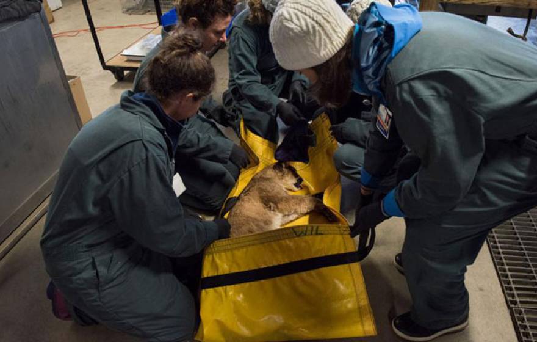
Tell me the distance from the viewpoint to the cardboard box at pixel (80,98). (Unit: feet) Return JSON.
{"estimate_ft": 11.9}
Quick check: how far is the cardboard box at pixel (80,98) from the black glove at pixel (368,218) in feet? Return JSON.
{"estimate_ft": 7.3}
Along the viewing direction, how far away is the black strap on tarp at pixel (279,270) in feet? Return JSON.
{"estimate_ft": 7.7}
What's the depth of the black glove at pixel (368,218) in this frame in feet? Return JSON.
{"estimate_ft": 7.6}
